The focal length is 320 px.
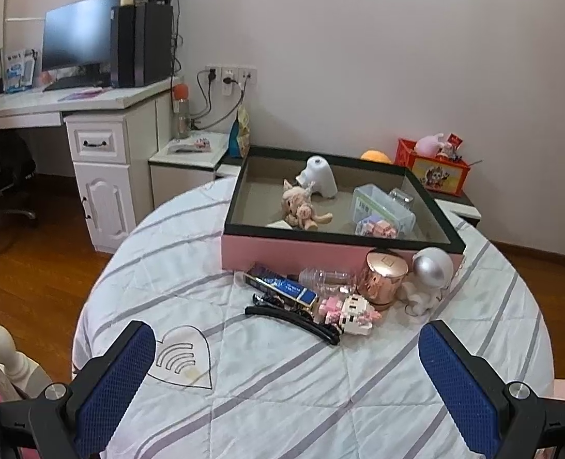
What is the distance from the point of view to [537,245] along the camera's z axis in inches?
65.67

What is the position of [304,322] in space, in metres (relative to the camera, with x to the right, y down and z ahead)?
(0.020, 0.085, 0.282)

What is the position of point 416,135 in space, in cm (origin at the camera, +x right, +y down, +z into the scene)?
(66.5, -46.6, 143.2)

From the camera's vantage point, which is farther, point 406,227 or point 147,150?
point 147,150

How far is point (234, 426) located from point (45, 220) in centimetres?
184.1

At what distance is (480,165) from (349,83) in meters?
0.837

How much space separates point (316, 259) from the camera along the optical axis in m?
0.334

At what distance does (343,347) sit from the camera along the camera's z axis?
26.9 cm

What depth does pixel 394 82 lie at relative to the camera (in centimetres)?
131.0

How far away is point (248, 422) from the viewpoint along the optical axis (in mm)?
201

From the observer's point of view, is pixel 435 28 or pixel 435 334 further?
pixel 435 28

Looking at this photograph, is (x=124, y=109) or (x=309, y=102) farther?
(x=309, y=102)

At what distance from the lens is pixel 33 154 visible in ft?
5.500

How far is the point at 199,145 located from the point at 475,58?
4.510 feet

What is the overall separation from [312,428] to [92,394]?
0.611ft

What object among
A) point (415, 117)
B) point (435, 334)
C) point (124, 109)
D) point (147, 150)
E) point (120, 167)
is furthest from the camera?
point (415, 117)

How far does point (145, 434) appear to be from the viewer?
18.0cm

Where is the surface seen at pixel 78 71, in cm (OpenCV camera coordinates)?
(-109.1, -84.4, 128.9)

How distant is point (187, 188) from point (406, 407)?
122.3cm

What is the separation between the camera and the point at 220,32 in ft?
4.109

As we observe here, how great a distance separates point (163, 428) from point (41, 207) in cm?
199.0

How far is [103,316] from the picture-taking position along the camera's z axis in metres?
0.263

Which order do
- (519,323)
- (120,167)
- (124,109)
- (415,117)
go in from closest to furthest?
(519,323) → (124,109) → (120,167) → (415,117)
